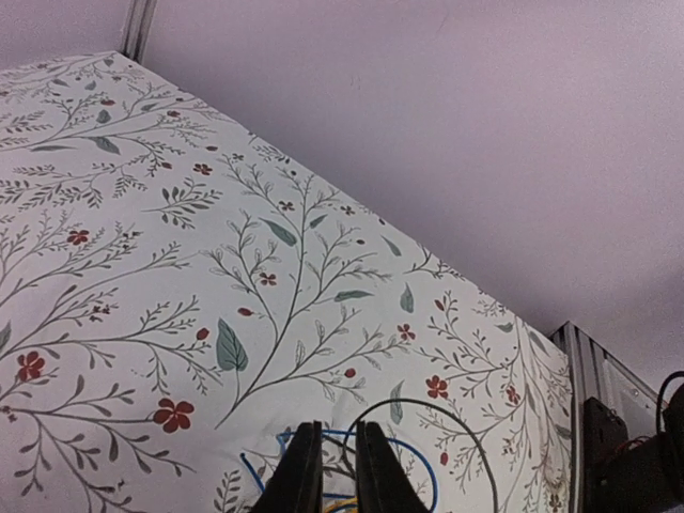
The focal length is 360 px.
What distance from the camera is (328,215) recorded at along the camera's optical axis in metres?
0.316

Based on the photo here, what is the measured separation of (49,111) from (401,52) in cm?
35.4

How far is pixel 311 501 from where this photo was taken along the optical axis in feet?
0.211

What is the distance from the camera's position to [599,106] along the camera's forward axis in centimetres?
26.7

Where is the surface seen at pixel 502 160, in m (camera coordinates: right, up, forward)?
(0.166, 0.092, 0.336)

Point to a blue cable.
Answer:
[421,459]

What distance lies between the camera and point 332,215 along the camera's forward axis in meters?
0.320

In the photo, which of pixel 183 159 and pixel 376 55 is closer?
pixel 183 159

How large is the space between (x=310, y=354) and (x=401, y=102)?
0.895ft

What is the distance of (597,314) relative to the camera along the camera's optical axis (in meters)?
0.354

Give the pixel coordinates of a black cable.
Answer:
(464, 426)

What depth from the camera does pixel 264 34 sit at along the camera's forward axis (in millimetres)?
377

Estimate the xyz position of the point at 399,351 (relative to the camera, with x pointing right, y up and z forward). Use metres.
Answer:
(0.040, -0.066, 0.235)

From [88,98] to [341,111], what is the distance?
0.278 m

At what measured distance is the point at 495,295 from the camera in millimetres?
402

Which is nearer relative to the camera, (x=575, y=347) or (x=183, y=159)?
(x=183, y=159)

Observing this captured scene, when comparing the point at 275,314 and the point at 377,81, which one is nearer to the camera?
the point at 275,314

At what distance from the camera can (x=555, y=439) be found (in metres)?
0.228

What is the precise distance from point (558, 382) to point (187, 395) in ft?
1.016
